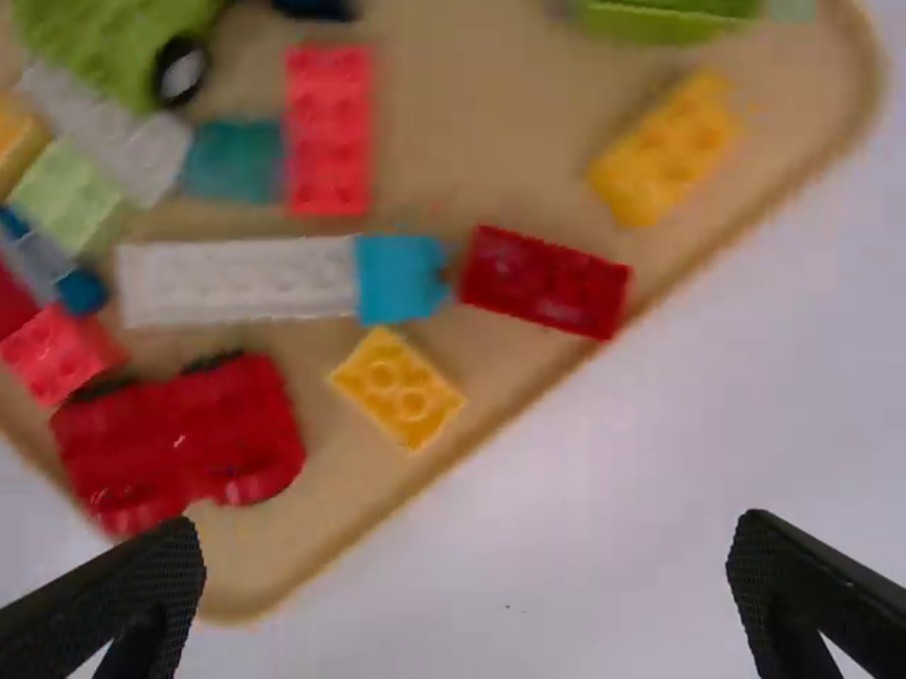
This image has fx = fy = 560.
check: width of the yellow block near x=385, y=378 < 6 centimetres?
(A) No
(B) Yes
B
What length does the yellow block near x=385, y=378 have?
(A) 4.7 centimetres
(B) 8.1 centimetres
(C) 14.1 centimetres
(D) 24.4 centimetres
A
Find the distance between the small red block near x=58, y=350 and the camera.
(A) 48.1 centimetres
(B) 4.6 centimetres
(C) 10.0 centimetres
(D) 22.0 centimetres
D
